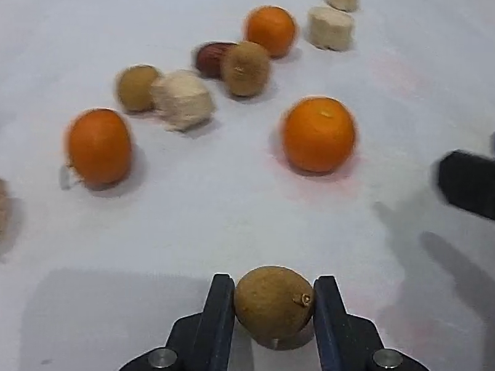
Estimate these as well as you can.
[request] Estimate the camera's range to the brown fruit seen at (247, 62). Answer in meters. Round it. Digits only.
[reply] 0.18
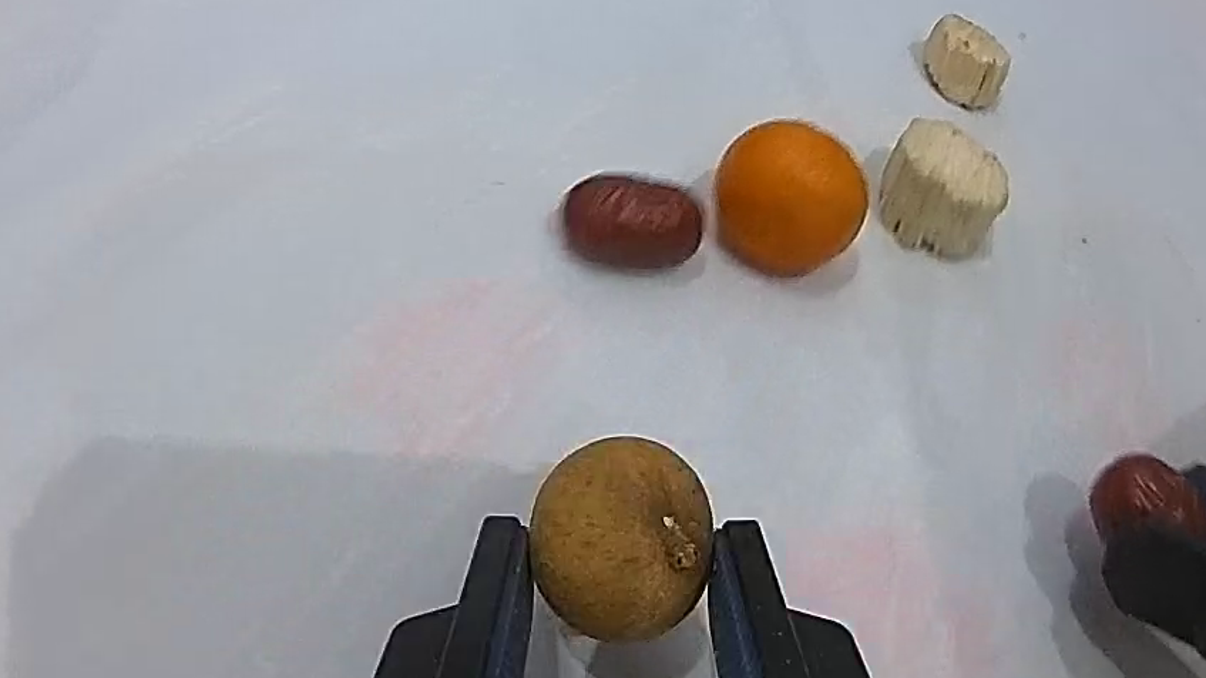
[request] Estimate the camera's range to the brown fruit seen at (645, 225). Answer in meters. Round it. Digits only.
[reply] 0.17
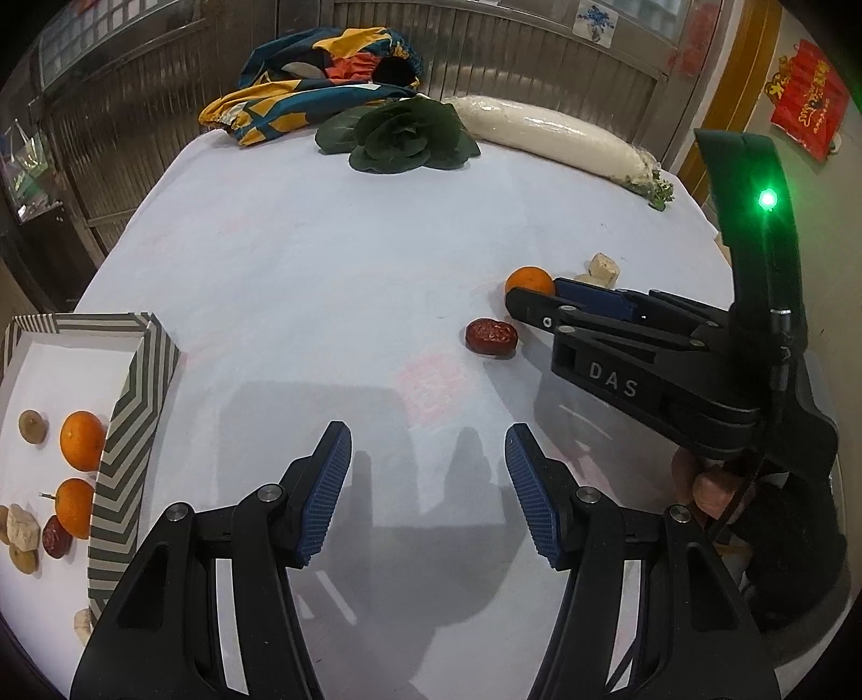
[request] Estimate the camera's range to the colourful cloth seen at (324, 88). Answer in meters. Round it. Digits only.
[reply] 0.30
